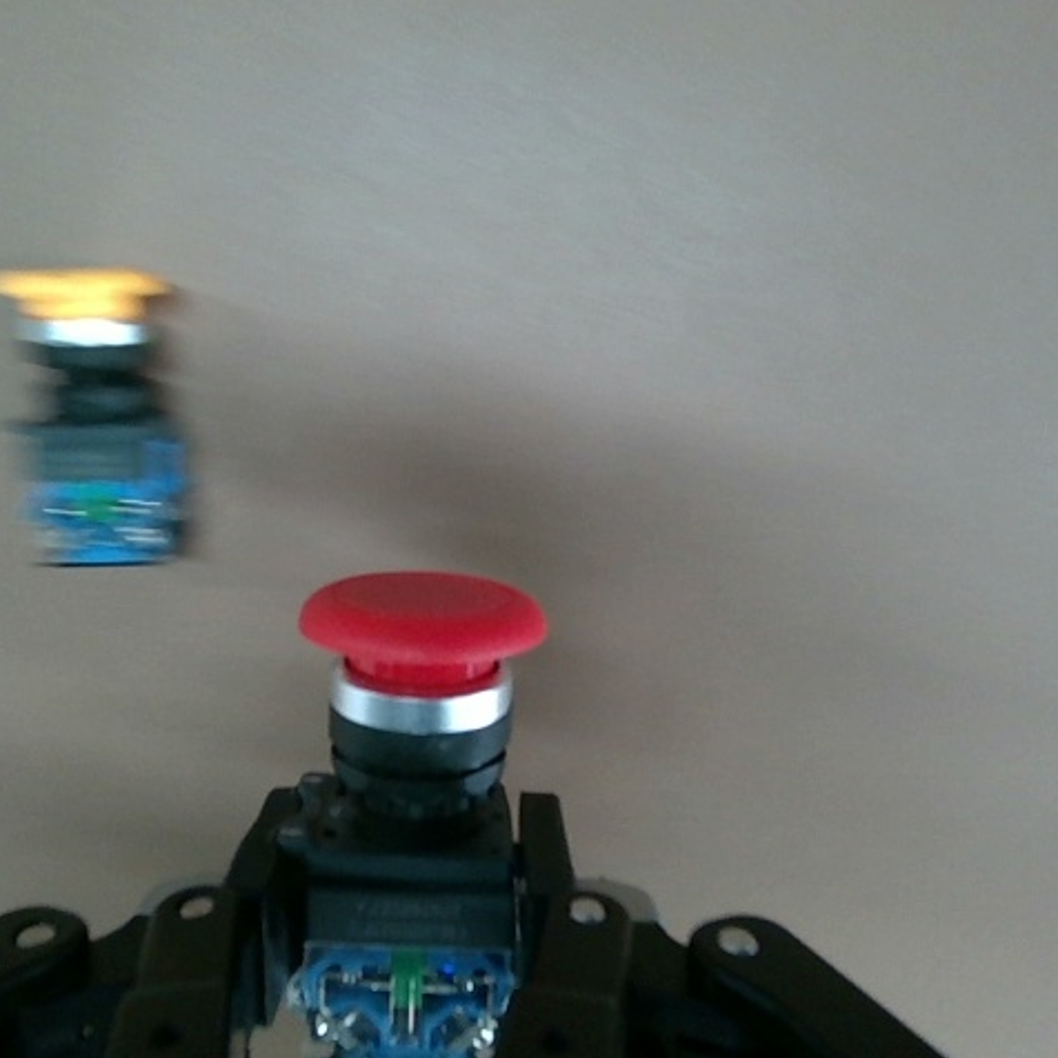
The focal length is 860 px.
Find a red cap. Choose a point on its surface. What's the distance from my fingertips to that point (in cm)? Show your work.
Where the fingertips would meet: pixel (420, 845), depth: about 16.4 cm
Red cap: pixel (414, 630), depth: about 13.6 cm
Forward = object depth - fingertip depth = 13.6 - 16.4 = -2.8 cm
Right of the fingertips: about 0.1 cm
Down from the fingertips: about -4.4 cm
Distance = sqrt(forward^2 + right^2 + down^2) = sqrt((-2.8)^2 + 0.1^2 + (-4.4)^2) = 5.2 cm
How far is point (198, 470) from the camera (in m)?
0.257
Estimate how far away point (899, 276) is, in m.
0.241
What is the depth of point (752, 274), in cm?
24.2
